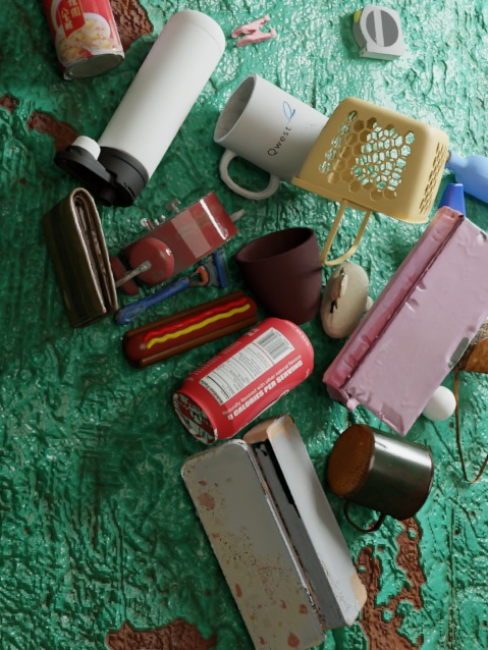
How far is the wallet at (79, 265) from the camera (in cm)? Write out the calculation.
Edge pixels: (64, 197), (95, 321)
Actual span ≈ 12.1 cm
Apparent span = √((95 − 64)² + (321 − 197)²) = 128 px
Focal length ≈ 930 px
Depth = focal length × actual span ÷ apparent span = 930 × 12.1 ÷ 128 = 87.9 cm
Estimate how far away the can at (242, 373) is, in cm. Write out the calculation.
Edge pixels: (183, 426), (303, 332)
Actual span ≈ 15.4 cm
Apparent span = √((303 − 183)² + (426 − 332)²) = 152 px
Depth = focal length × actual span ÷ apparent span = 930 × 15.4 ÷ 152 = 94.2 cm
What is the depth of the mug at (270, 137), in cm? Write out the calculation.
Edge pixels: (289, 93), (232, 190)
Actual span ≈ 12.2 cm
Apparent span = √((289 − 232)² + (190 − 93)²) = 113 px
Depth = focal length × actual span ÷ apparent span = 930 × 12.2 ÷ 113 = 100.4 cm
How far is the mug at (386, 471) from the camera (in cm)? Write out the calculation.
Edge pixels: (367, 424), (367, 533)
Actual span ≈ 11.4 cm
Apparent span = 533 − 424 = 109 px
Depth = focal length × actual span ÷ apparent span = 930 × 11.4 ÷ 109 = 97.3 cm
